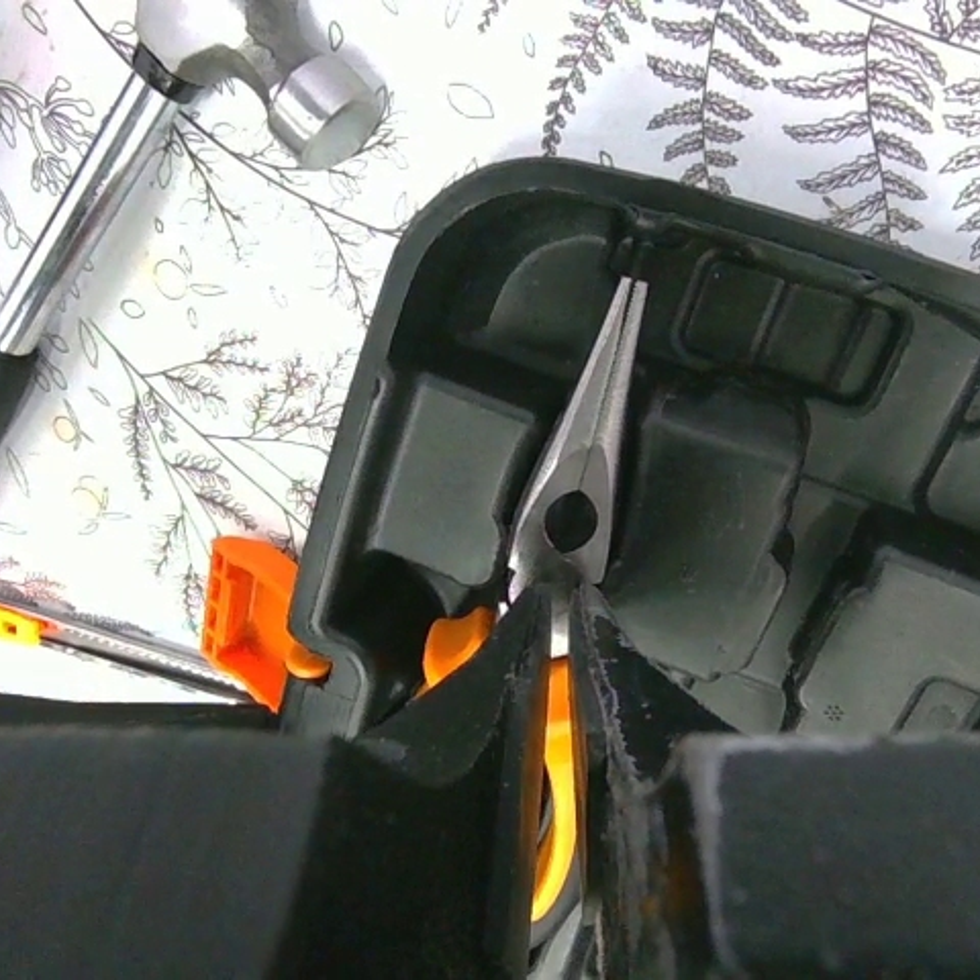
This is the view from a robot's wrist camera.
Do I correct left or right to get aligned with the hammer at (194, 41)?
left
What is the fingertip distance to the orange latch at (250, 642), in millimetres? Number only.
99
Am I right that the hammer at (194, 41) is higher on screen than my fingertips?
yes
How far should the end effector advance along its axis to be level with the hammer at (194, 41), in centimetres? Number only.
7.6
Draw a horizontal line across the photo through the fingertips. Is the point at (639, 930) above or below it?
below
